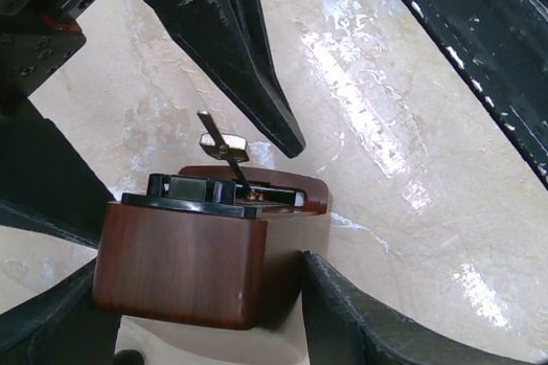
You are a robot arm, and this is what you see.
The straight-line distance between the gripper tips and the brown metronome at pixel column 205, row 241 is 5.3 centimeters.
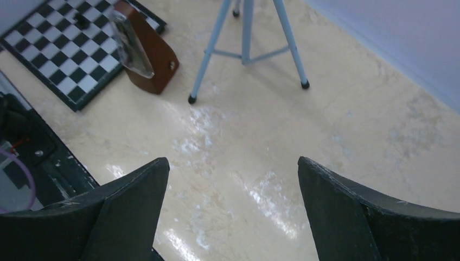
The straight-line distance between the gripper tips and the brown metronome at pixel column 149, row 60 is 42.2 centimeters.
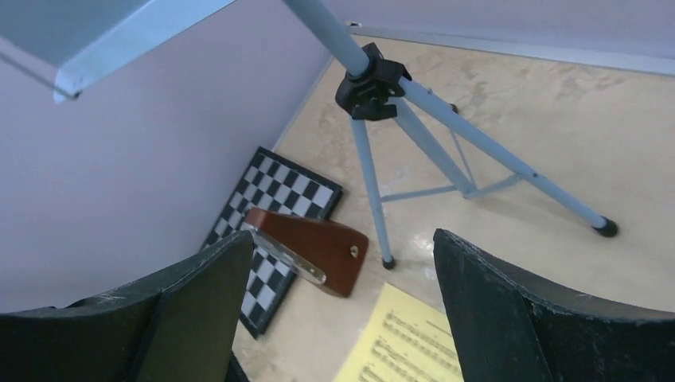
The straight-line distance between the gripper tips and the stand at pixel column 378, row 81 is 16.4 centimeters.
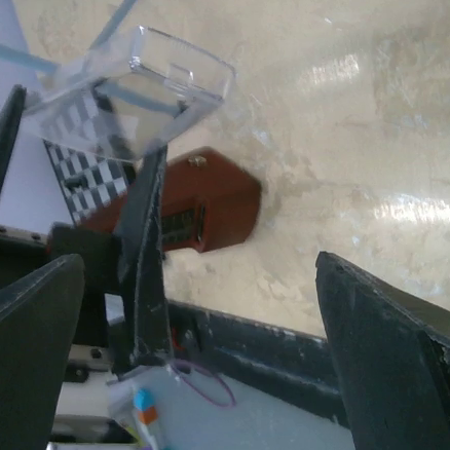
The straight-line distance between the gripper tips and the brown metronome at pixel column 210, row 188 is 34.7 centimeters.
